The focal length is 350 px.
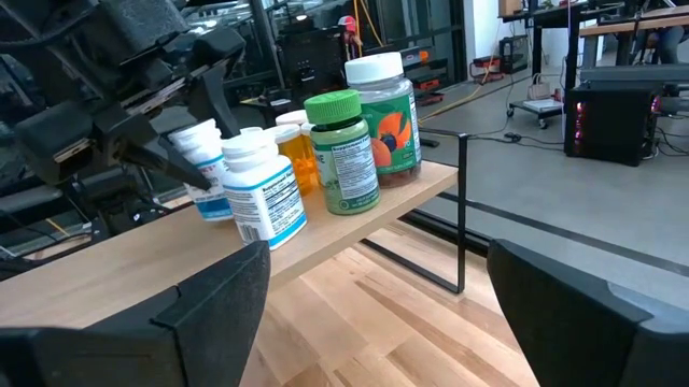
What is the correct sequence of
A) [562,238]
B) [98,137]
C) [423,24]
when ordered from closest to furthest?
1. [98,137]
2. [562,238]
3. [423,24]

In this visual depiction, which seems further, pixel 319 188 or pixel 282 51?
pixel 282 51

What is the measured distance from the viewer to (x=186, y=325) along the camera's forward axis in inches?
2.42

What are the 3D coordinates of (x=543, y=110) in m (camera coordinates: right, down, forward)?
(1.761, -0.770, 3.216)

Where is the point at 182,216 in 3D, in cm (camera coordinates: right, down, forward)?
(-17.8, 2.4, 36.7)

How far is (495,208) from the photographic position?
6.942ft

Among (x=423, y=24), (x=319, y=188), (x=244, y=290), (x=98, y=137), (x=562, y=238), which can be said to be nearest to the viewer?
(x=244, y=290)

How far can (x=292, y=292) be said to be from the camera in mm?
448

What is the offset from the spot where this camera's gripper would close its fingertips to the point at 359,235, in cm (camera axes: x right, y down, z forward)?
(-0.5, 1.6, 17.3)

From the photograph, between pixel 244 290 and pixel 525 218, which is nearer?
pixel 244 290

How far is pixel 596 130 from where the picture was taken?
2426 mm

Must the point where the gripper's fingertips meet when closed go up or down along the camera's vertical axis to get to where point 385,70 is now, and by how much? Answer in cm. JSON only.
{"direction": "up", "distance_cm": 12.4}

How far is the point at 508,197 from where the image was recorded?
221.5cm

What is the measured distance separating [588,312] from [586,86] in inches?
117.50

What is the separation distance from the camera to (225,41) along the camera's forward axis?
0.966 ft

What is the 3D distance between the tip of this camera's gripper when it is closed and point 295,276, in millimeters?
158

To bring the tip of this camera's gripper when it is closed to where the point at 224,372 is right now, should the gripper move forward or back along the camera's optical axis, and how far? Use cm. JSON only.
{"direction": "back", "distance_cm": 3.3}

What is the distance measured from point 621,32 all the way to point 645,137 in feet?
2.843

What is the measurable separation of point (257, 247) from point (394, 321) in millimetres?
306

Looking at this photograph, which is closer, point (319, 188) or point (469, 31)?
point (319, 188)

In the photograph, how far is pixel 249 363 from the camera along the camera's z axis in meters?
0.356

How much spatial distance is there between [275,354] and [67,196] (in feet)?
2.789

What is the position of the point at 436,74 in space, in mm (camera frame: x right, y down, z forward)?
(1135, -1600, 4706)

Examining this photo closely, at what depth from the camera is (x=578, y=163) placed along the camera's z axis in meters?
2.449

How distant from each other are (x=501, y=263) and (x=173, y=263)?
26.8 centimetres

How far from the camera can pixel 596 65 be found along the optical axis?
2668mm

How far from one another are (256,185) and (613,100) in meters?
2.774
